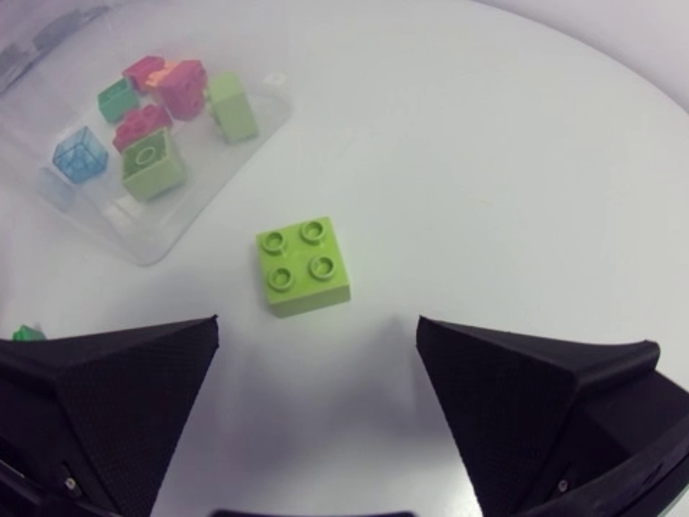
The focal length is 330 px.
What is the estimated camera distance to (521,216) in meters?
0.150

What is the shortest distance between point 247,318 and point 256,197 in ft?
0.211

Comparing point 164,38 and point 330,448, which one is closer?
point 330,448

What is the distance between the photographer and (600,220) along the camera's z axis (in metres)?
0.147

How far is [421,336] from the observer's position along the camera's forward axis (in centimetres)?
10.7

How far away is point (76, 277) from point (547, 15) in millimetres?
530

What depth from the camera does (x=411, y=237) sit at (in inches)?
5.86

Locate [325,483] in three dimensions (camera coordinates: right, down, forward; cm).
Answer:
(-0.6, 8.7, 10.5)

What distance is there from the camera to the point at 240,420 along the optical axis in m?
0.117

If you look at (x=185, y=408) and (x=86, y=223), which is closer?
(x=185, y=408)

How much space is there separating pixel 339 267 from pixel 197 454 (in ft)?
0.329

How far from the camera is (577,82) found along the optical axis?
20.6 centimetres

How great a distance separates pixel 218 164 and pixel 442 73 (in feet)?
0.559

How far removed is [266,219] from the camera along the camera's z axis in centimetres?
15.8

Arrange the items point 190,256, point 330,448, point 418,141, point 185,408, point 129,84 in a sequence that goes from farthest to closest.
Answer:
1. point 129,84
2. point 418,141
3. point 190,256
4. point 330,448
5. point 185,408

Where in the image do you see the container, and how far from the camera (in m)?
[198,175], 0.173 m

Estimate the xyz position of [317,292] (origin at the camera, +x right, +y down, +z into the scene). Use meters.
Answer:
(-0.010, 0.013, 0.121)

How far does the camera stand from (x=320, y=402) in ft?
0.392
